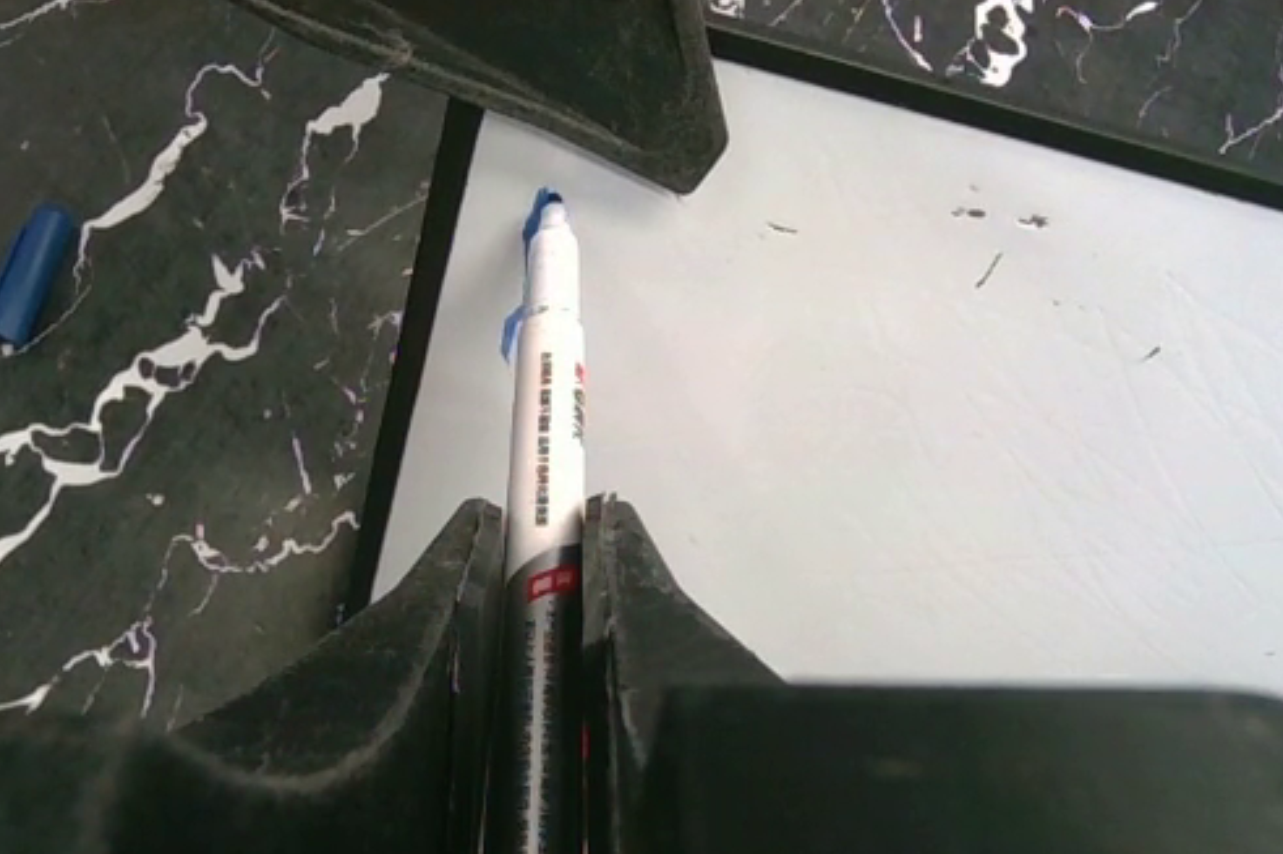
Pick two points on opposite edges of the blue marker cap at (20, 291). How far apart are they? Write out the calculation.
Real size ≈ 4.1 cm
Endpoints: (1, 339), (54, 208)
Size in the image = √((54 − 1)² + (339 − 208)²) = 141 px
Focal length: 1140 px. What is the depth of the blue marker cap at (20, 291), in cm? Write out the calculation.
Depth = focal length × real size / size in the image = 1140 × 4.1 / 141 = 33.1 cm
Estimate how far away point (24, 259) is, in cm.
32.1
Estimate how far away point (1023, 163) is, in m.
0.194
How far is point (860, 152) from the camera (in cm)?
19.2
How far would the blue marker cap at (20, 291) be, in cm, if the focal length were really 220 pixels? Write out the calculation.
Depth = focal length × real size / size in the image = 220 × 4.1 / 141 = 6.4 cm
